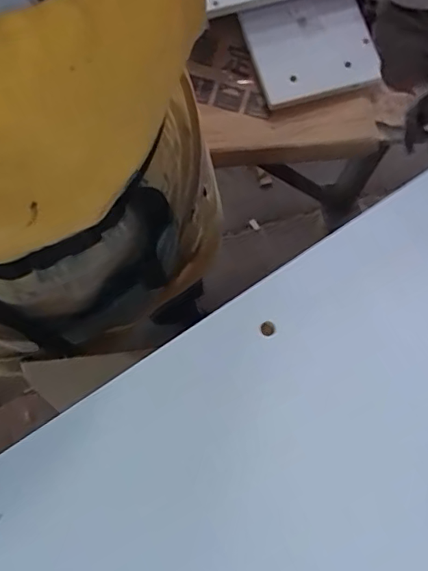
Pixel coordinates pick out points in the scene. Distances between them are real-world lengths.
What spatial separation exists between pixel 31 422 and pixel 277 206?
0.81 metres

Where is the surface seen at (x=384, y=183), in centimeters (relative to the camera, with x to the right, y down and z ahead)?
(43.6, -26.0, 130.2)

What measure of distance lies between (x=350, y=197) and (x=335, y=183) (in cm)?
4.4

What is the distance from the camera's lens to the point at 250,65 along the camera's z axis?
30.74 inches

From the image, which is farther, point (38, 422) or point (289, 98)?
point (38, 422)

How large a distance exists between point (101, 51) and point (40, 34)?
0.03 m

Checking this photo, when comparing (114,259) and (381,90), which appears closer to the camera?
(114,259)

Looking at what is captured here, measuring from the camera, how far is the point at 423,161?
3.782 feet

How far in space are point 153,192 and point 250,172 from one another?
3.128 feet

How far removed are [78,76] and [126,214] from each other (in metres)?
0.22

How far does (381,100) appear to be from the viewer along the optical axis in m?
0.75

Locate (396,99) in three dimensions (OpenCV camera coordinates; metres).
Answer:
(0.269, -0.274, 0.750)

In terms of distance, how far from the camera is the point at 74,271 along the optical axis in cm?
44.9

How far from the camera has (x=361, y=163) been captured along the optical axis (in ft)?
3.39

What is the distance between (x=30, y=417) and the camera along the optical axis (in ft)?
4.00

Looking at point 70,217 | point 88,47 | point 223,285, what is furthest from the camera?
point 223,285

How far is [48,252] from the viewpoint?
41.5 cm

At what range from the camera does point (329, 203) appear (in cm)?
108.6

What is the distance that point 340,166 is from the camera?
41.31 inches

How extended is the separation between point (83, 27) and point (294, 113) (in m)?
0.59

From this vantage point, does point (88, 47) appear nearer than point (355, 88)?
Yes

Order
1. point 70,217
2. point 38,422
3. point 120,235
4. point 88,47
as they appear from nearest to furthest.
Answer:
point 88,47 < point 70,217 < point 120,235 < point 38,422

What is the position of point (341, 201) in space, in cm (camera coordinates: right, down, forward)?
(26.9, -17.7, 107.6)
